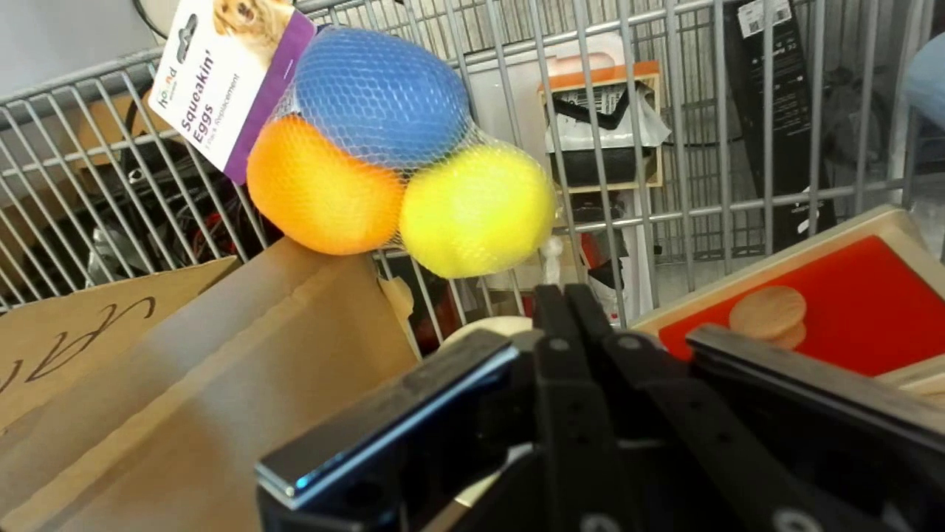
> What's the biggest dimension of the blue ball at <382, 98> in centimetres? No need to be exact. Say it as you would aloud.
Eight centimetres
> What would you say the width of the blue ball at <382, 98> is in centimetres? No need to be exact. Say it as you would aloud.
Six centimetres
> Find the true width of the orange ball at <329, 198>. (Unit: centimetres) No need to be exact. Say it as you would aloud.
Eight centimetres
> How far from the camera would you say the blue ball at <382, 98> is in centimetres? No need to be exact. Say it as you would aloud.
Twenty-three centimetres
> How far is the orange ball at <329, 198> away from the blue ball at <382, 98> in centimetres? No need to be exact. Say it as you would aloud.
Six centimetres
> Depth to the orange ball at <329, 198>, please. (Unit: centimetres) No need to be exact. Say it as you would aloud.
Twenty-seven centimetres
